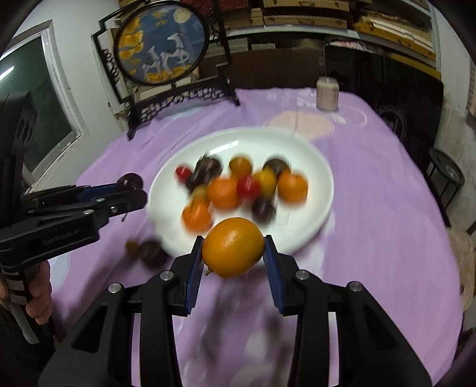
Query: depth from camera for the cloth
Give it in centimeters.
Result: 19.9 cm
Query: Which one is closer up, the orange fruit or the round decorative screen?
Result: the orange fruit
Query: Which of the pale can and the purple-covered counter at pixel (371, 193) is at the greater distance from the camera?
Result: the pale can
Query: Tell me how far it is between the orange fruit at pixel (233, 246) and the round decorative screen at pixel (162, 45). Give it in centimeters.
Result: 60.5 cm
